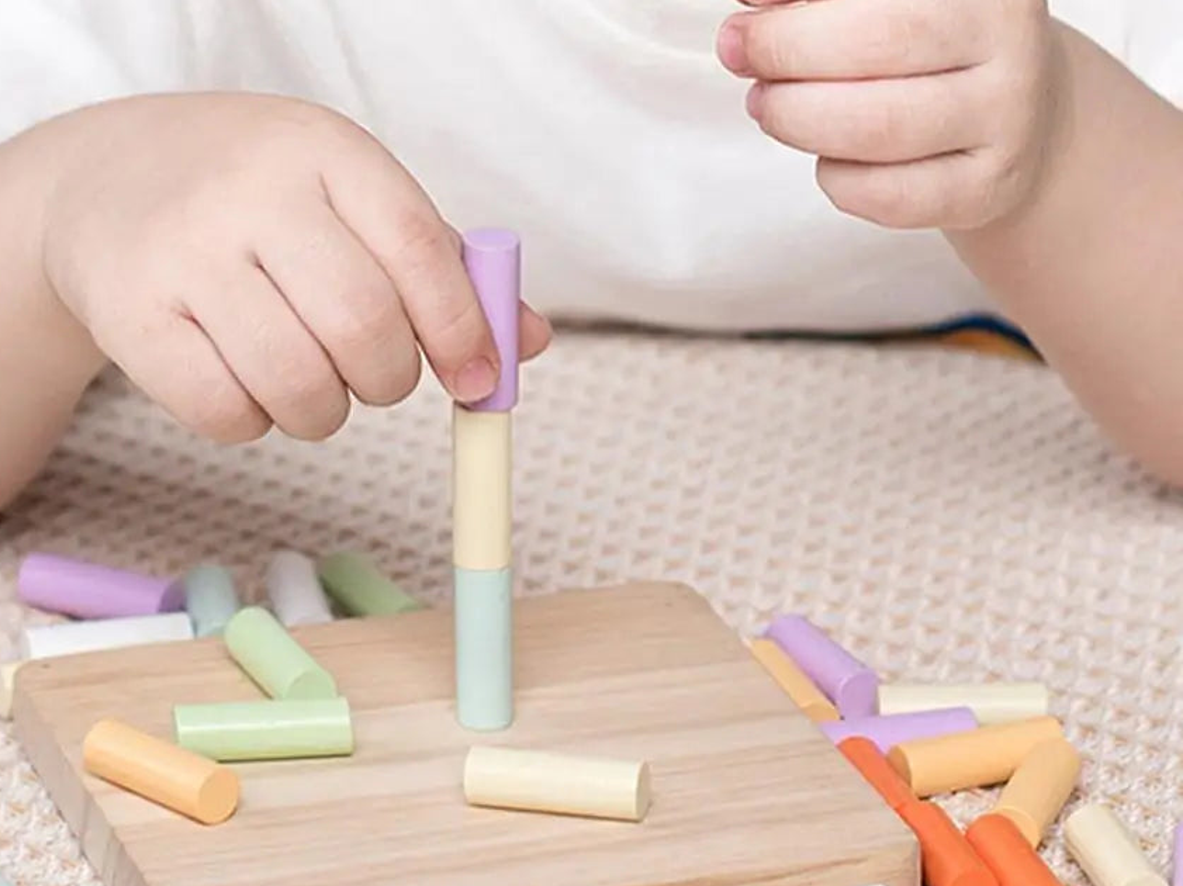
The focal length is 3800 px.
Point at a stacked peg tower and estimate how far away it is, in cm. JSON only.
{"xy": [486, 502], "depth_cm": 68.7}
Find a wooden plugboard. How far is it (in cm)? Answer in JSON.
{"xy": [450, 851], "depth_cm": 65.0}
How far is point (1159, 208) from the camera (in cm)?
80.2
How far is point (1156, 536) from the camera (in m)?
0.81
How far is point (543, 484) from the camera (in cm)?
84.6
